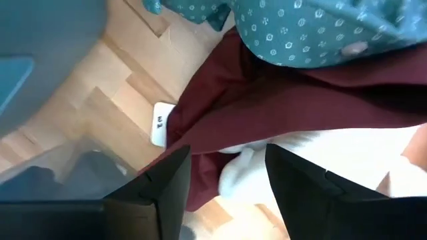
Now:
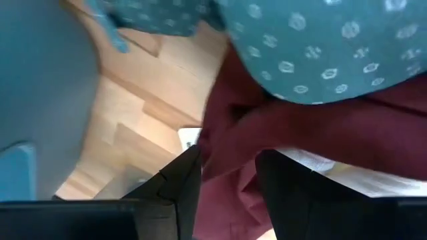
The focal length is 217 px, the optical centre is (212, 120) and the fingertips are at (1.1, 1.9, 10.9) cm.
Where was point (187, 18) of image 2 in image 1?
[203, 10]
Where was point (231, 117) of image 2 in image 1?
[208, 100]
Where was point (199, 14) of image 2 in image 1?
[211, 10]
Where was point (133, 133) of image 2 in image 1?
[106, 100]
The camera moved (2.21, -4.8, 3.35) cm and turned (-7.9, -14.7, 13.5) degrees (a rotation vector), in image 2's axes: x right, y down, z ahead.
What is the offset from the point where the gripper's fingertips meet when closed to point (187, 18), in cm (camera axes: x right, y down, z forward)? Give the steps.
Match in image 1: (203, 10)
Lens distortion: small
Without the rotation = (203, 10) rotated by (7.9, 14.7, -13.5) degrees = (229, -33)
Shift in y = -33 − 18 = -51 px
Pixels from centre = -33 − 120 = -153 px
Depth = (focal length × move down − pixels from centre × move ahead) ÷ shift = (217 × (-4.8) − (-153) × 3.35) ÷ (-51) = (-1041.6 − (-512.55)) ÷ (-51) = -529.05 ÷ (-51) = 10.4 cm
Right of the camera = (x − centre x) × depth ÷ focal length = (187 − 212) × 10.4 ÷ 217 = -1.2 cm
Down from the camera = (y − centre y) × depth ÷ focal length = (18 − 120) × 10.4 ÷ 217 = -4.9 cm
Offset = (right, down, depth) − fingertips = (-1.2, -4.9, 10.4) − (1.1, 1.9, 10.9) = (-2.3, -6.8, -0.5) cm
Between the fingers? no
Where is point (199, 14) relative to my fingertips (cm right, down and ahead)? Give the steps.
Match in image 1: (211, 10)
Lens distortion: small
Without the rotation = (211, 10) rotated by (7.9, 14.7, -13.5) degrees = (237, -36)
Shift in y = -36 − 14 = -50 px
Pixels from centre = -36 − 120 = -156 px
Depth = (focal length × move down − pixels from centre × move ahead) ÷ shift = (217 × (-4.8) − (-156) × 3.35) ÷ (-50) = (-1041.6 − (-522.6)) ÷ (-50) = -519 ÷ (-50) = 10.4 cm
Right of the camera = (x − centre x) × depth ÷ focal length = (199 − 212) × 10.4 ÷ 217 = -0.6 cm
Down from the camera = (y − centre y) × depth ÷ focal length = (14 − 120) × 10.4 ÷ 217 = -5.1 cm
Offset = (right, down, depth) − fingertips = (-0.6, -5.1, 10.4) − (1.1, 1.9, 10.9) = (-1.7, -7.0, -0.5) cm
Between the fingers? no
